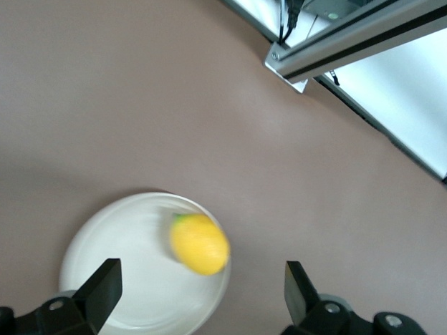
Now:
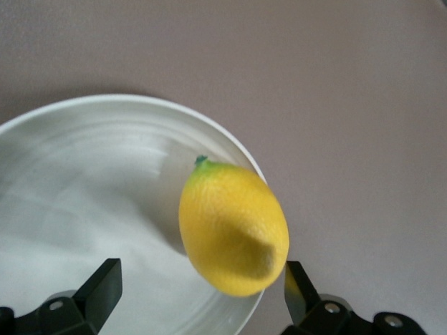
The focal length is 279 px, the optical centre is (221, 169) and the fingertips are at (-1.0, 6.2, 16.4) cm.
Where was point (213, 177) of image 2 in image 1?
[182, 222]
